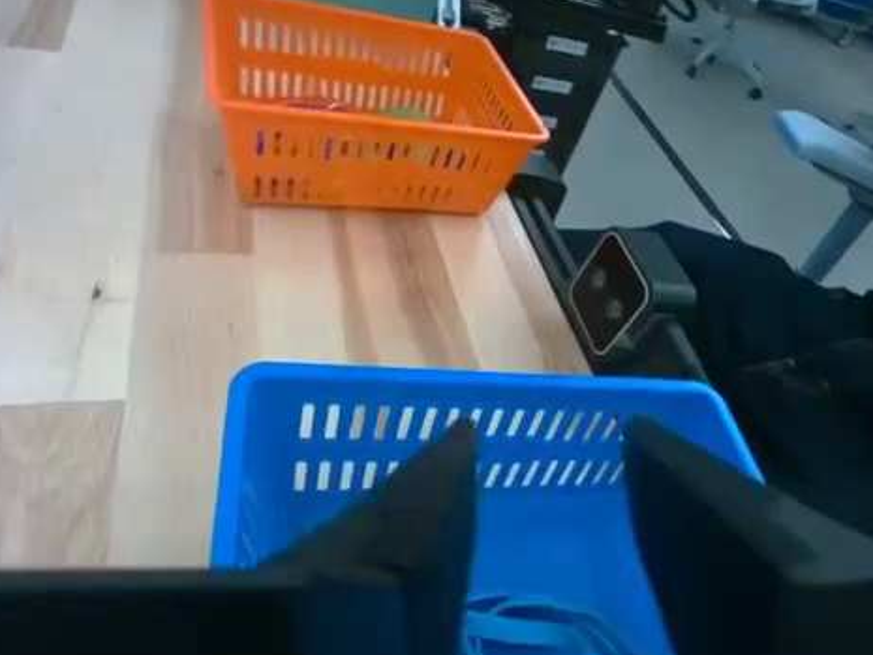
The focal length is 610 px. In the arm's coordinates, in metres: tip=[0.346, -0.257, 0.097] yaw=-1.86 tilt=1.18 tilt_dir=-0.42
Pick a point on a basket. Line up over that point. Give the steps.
Basket: pixel (299, 55)
Where the gripper would land: (429, 650)
Error right in the image ≈ -0.107 m
Error up in the image ≈ 0.278 m
Image right, in the arm's axes = (cos(yaw), sin(yaw)) = (cos(-1.86), sin(-1.86)) = (-0.285, -0.958)
Image up, in the arm's axes = (-sin(yaw), cos(yaw)) = (0.958, -0.285)
Move = error right × image right + error up × image up = -0.107 × (-0.285, -0.958) + 0.278 × (0.958, -0.285) = (0.297, 0.023) m
Target = tip + move = (0.346, -0.257) + (0.297, 0.023) = (0.643, -0.234) m
Distance to move = √(0.297² + 0.023²) = 0.298 m
Lined up before the move (within 0.02 m)? 0.298 ≥ 0.02, so no
